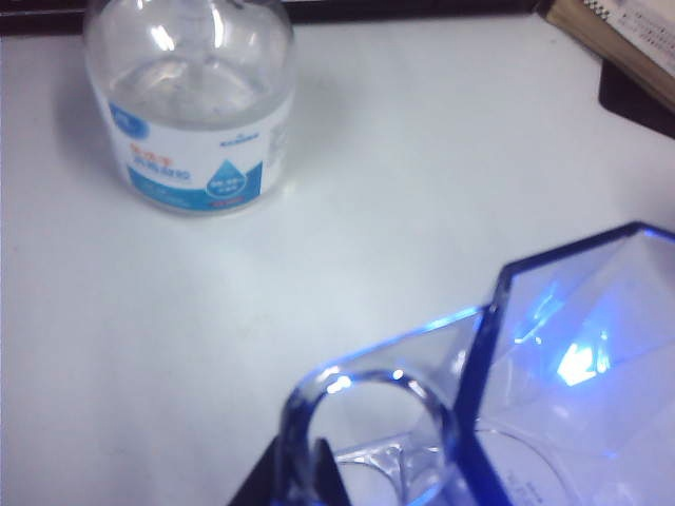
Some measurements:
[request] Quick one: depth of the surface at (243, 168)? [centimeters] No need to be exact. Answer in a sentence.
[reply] Measured from the camera, the surface at (243, 168) is 22 centimeters away.
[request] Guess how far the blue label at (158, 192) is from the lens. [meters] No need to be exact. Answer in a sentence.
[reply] The blue label at (158, 192) is at a depth of 0.22 meters.
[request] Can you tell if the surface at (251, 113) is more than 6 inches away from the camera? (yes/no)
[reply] yes
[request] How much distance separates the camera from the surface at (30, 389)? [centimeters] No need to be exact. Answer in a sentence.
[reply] The surface at (30, 389) lies at roughly 19 centimeters from the camera.
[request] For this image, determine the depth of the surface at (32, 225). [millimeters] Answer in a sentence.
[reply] The range from the camera to the surface at (32, 225) is 223 millimeters.
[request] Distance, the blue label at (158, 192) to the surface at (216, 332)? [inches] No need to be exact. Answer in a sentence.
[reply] From the blue label at (158, 192) to the surface at (216, 332) it is 3 inches.
